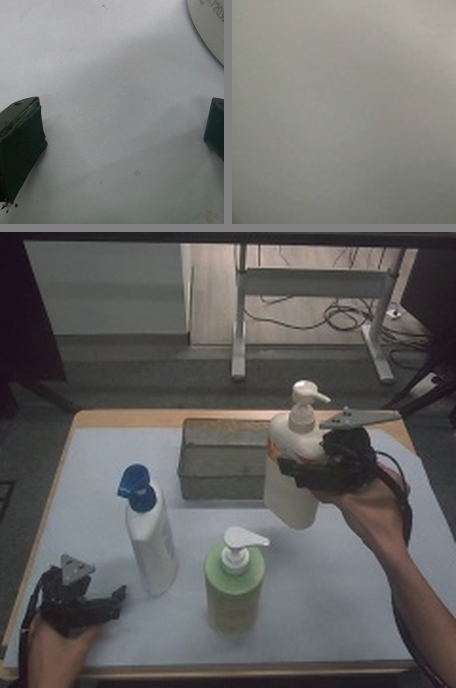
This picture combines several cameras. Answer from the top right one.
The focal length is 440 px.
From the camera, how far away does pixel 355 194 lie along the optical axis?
61 millimetres

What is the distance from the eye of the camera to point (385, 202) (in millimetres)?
61

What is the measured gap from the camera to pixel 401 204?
0.198 ft

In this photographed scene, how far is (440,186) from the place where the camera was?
0.06 meters
